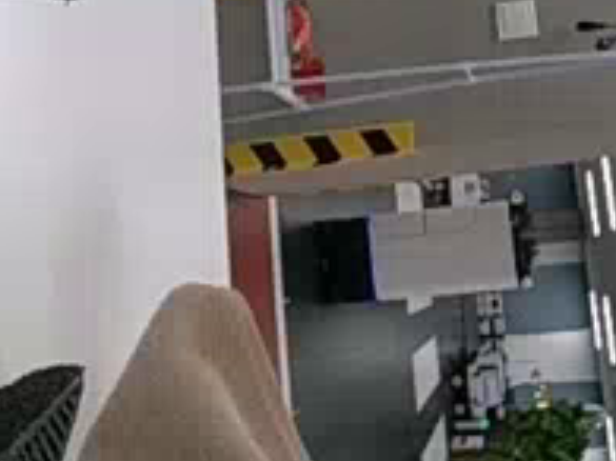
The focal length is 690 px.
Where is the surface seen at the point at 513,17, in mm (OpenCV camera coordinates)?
(656, -680, 2093)

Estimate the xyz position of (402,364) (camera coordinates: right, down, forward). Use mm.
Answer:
(868, 1202, 6219)

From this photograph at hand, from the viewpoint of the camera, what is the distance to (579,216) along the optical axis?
1062.5 cm

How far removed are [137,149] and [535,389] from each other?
11154 millimetres

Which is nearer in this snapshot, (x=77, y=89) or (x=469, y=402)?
(x=77, y=89)

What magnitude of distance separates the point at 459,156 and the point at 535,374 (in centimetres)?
918.6

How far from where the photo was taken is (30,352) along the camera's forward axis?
15.60 inches

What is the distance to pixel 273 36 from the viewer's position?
1.945 m

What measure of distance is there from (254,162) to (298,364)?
56.22 inches

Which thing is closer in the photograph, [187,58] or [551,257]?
[187,58]

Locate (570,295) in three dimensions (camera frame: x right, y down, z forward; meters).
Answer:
(4.152, 1.022, 10.595)

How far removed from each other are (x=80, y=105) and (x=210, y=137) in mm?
196

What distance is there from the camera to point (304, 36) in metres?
2.086

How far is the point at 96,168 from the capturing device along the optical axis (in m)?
0.469

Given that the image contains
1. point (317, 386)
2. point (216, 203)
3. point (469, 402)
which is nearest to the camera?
point (216, 203)

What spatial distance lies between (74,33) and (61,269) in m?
0.157

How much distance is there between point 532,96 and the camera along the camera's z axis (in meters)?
2.069

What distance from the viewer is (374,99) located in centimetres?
221.4

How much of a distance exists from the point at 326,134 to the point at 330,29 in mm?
363

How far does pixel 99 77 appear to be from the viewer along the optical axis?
1.585 ft

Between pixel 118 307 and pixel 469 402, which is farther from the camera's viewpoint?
pixel 469 402

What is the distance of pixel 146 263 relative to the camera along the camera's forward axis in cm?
52.4

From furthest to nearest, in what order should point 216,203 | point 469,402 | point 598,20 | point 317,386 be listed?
1. point 469,402
2. point 317,386
3. point 598,20
4. point 216,203
